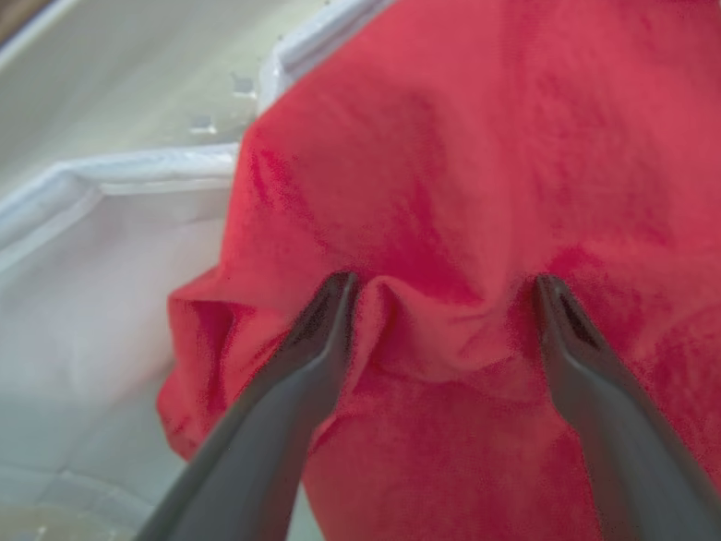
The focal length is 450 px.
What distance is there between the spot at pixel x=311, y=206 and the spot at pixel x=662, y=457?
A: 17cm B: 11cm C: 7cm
C
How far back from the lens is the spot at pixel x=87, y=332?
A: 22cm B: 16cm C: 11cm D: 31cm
C
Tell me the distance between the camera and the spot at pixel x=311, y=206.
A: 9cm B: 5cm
A
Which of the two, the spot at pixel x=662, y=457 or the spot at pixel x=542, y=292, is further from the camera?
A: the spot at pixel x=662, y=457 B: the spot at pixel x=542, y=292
B
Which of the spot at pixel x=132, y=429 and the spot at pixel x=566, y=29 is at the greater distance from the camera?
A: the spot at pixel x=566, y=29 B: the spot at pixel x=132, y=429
B
